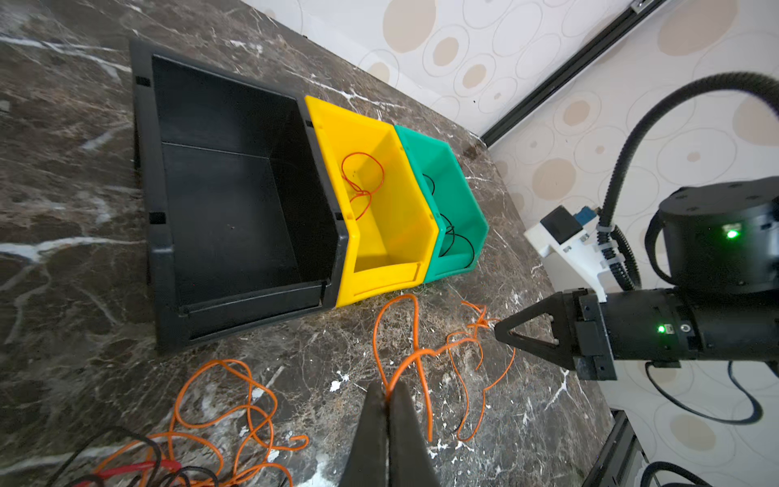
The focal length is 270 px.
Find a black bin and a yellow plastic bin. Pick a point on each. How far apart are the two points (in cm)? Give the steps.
Black bin: pixel (250, 235), depth ≈ 24.6 cm
Yellow plastic bin: pixel (393, 235), depth ≈ 33.6 cm
Offset in the image plane ≈ 13.2 cm
Depth offset = 33.6 - 24.6 = 9.0 cm
Total distance = √(offset in the image plane² + depth offset²) = √(13.2² + 9.0²) = 16.0 cm
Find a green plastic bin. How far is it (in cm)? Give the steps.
Pixel: (461, 220)
Opposite edges: (434, 139), (459, 273)
Size in pixels = √((459 - 434)² + (273 - 139)²) = 136 px
Physical size ≈ 18.4 cm
Depth = focal length · physical size / size in pixels = 270 · 18.4 / 136 = 36.5 cm
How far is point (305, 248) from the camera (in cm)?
24.9
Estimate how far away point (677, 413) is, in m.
0.541
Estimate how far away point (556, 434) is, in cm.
41.0
